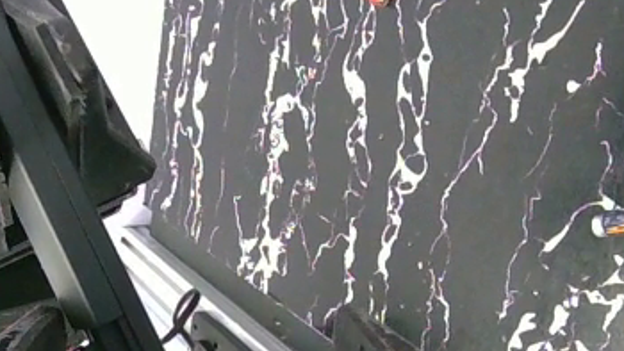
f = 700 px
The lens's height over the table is 12.1 in.
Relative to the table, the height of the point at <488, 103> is 0.0 in.
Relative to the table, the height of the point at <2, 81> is 11.0 in.
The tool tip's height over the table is 9.3 in.
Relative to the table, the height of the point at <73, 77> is 10.7 in.
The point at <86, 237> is 10.5 in above the table.
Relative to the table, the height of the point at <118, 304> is 10.3 in.
